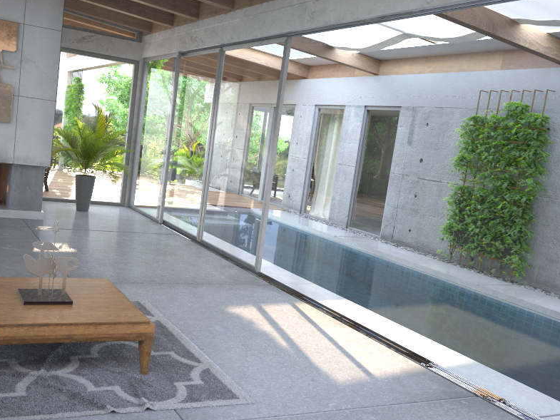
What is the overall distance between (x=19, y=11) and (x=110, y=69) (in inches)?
112

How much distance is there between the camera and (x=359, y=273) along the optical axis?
8.65 m

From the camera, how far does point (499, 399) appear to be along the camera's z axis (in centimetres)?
435

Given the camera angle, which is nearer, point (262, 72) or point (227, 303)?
point (227, 303)

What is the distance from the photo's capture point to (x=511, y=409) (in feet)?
13.7

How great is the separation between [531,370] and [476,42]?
594cm

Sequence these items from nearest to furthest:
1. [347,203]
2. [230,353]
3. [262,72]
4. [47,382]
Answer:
[47,382]
[230,353]
[262,72]
[347,203]

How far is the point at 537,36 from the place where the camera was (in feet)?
28.0

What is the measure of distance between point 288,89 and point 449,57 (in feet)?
16.9

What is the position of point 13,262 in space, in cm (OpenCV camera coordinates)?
(-271, 53, 631)

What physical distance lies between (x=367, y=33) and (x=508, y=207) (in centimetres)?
349

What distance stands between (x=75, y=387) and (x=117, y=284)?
98.3 inches

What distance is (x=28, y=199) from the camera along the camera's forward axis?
9047mm

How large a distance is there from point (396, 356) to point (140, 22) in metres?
8.05

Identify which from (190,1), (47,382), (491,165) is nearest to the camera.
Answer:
(47,382)

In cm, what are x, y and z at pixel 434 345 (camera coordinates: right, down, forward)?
(133, 117, 548)

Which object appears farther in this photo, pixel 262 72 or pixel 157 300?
pixel 262 72

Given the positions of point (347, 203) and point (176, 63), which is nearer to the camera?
point (176, 63)

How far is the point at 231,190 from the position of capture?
26.9 feet

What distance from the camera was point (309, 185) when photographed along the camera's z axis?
47.1ft

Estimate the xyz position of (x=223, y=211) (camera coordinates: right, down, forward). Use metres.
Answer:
(-0.75, 0.02, 8.37)

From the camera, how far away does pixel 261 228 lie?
7420mm

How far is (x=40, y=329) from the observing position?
11.5ft
